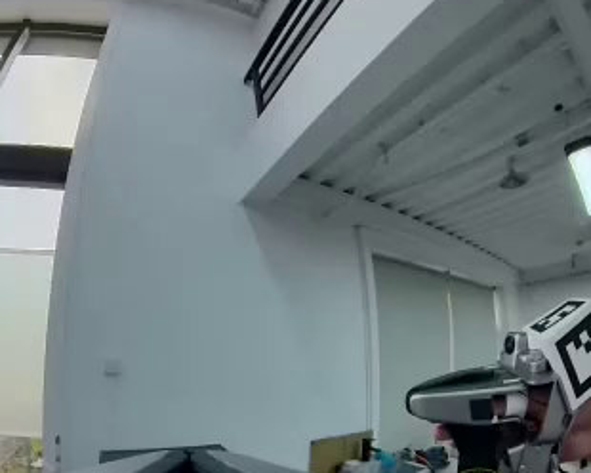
Depth-wise, which is further back, the spot at (302, 84) or the spot at (265, 149)?
Answer: spot at (265, 149)
What distance is the spot at (92, 102) from the camera at (cm)? Digits only.
Answer: 167
Compared with the spot at (42, 102), is the spot at (18, 336) closer to the camera? True or false?
Answer: true
Can you estimate how far the spot at (265, 149) is from the spot at (18, 336) (cm)? Digits only.
Answer: 193
Roughly how far is the spot at (302, 84) from the spot at (92, 102) in the actual scene (cm)? Digits only.
Answer: 139
From where this photo was taken, how far away is the spot at (14, 111) (cm)? Digits only.
Answer: 158
How far back from the lens is the spot at (342, 153) (cm)? Digits only.
Answer: 208
